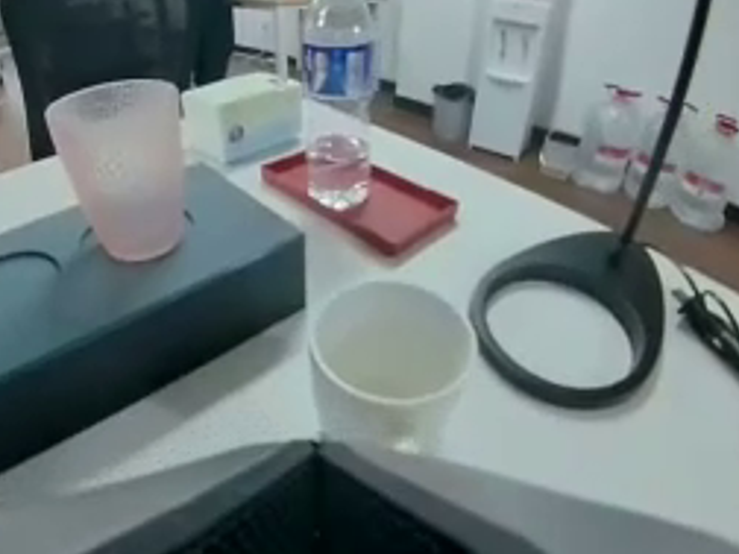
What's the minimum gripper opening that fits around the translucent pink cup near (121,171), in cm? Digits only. 6.9
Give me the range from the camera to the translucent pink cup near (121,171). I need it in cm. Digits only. 23.5
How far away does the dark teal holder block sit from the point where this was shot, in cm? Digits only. 25.0
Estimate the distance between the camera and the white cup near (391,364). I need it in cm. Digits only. 25.3
